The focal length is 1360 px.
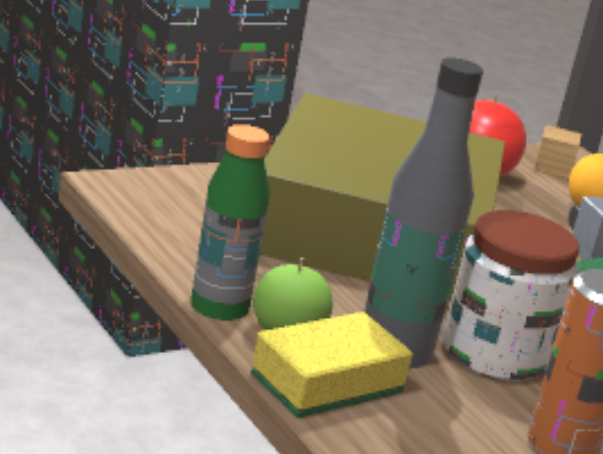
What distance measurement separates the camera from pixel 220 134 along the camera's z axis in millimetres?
2272

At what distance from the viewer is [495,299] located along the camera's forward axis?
0.997m

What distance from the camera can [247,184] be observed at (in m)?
0.996

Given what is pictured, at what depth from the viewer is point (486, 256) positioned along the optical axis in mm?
1000

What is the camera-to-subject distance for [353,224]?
112.1 centimetres

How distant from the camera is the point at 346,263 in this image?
3.728 ft

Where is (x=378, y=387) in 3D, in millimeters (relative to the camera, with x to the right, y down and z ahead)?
(55, 115, 968)

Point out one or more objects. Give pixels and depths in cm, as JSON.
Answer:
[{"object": "block", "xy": [558, 152], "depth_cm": 142.4}, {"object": "bottle", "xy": [427, 220], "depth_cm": 96.7}]

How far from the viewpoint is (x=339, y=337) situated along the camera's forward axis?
97.4 centimetres

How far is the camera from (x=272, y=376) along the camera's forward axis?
0.954 m
